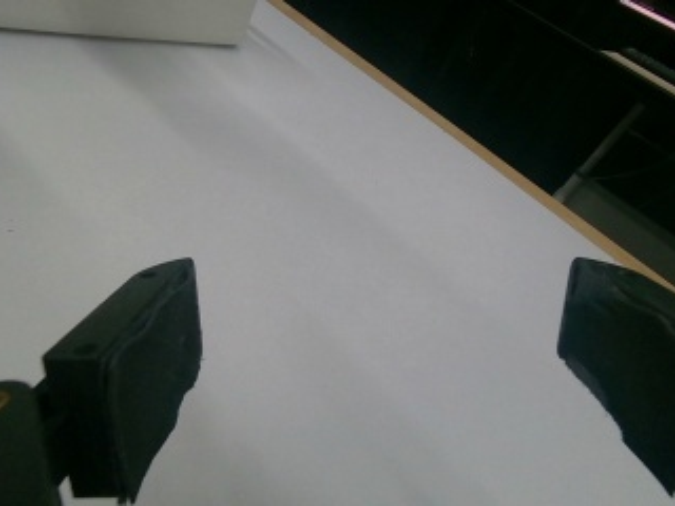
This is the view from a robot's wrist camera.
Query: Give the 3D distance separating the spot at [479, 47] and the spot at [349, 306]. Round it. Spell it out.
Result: One hundred fifty-three centimetres.
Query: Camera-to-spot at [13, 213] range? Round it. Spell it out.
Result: Nineteen centimetres.
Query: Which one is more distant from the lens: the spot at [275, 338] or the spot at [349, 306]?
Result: The spot at [349, 306].
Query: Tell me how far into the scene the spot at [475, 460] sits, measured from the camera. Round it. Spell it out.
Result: Nineteen centimetres.
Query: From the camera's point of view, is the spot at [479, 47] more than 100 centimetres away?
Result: Yes.
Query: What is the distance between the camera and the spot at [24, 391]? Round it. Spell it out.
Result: Six centimetres.
